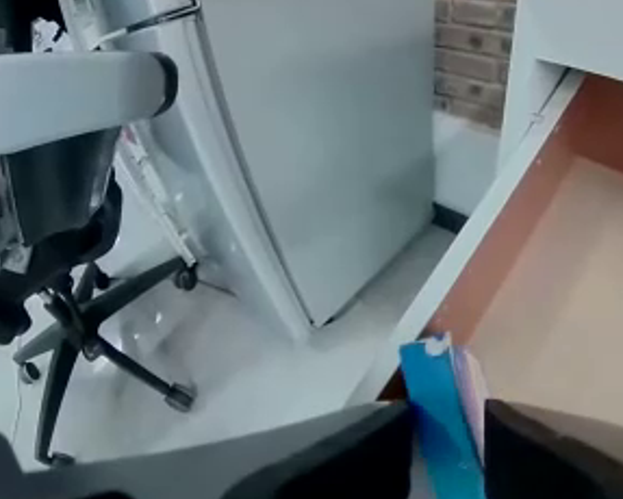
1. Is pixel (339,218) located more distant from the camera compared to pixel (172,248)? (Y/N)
N.
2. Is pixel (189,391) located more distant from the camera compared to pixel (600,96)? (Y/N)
Y.
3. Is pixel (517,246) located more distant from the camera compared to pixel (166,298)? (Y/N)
N.
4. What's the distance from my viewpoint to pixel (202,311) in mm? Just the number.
942
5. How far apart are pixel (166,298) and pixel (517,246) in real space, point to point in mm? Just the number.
1010
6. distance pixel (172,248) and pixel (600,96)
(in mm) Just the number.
1112
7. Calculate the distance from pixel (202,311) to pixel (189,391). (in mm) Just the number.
225
